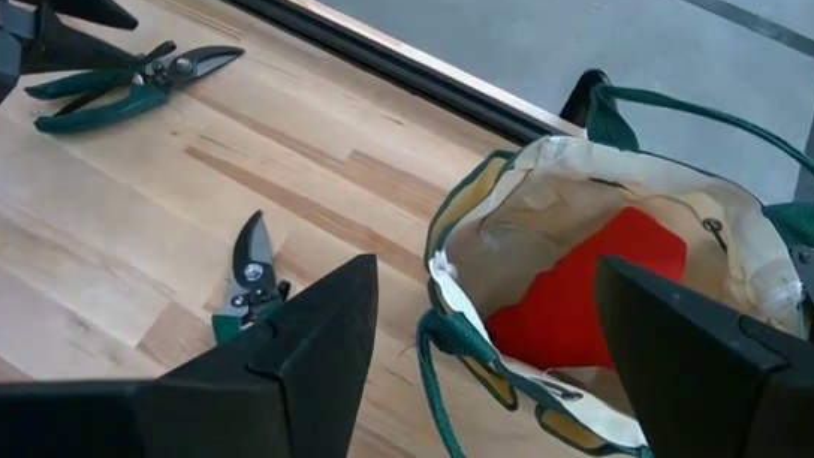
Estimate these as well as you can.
**After a horizontal flip of this frame, like a selfie preview, where would the green-handled pruner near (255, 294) appear: left or right?**
right

**If the arm reached for the image centre instead of the gardening bag near (540, 195), which way would it need to shift to reach the gardening bag near (540, 195), left or right?**
right

**To spot the green-handled pruner near the end of an edge-to-edge sweep of the photo, should the sweep begin at the right or left edge?**
right

